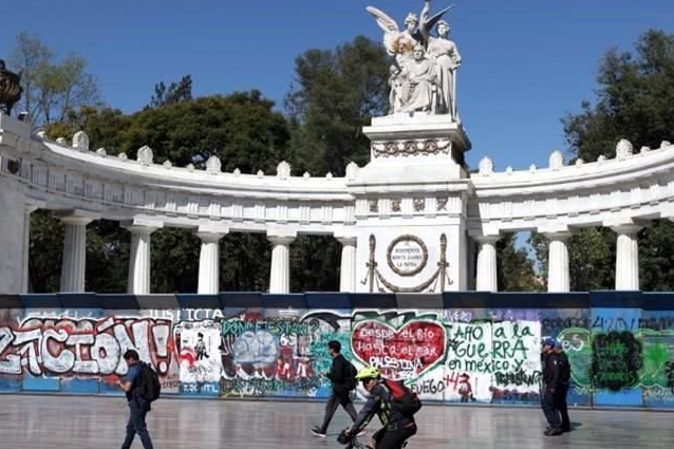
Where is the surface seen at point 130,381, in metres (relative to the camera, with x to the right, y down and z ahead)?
(-3.44, 2.63, 14.68)

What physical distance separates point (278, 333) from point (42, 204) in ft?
51.8

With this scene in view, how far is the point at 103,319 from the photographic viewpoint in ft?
93.4

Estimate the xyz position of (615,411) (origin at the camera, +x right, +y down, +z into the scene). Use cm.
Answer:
(769, 517, 2384)

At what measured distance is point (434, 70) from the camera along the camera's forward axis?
134 feet

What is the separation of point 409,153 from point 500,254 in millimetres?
35550

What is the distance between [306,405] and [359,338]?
8.42 feet

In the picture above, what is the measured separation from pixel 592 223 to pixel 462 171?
6632 millimetres

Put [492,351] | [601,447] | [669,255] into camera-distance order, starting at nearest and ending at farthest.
[601,447]
[492,351]
[669,255]

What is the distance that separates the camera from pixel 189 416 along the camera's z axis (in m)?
21.9

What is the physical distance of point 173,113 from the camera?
6605 cm

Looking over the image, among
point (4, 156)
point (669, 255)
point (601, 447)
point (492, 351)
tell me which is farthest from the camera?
point (669, 255)

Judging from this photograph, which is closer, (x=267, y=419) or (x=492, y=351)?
(x=267, y=419)

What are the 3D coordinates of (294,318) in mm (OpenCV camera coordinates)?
(-1314, 2897, 26979)

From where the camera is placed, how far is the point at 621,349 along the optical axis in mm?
24282

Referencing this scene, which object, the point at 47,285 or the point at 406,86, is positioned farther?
the point at 47,285

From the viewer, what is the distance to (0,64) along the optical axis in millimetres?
35495

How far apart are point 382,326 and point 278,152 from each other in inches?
1615

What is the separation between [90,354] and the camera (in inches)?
1120

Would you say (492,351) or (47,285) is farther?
(47,285)

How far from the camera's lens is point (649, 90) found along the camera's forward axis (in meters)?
57.9

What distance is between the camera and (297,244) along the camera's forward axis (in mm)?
60717

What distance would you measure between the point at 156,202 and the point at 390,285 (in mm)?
13691
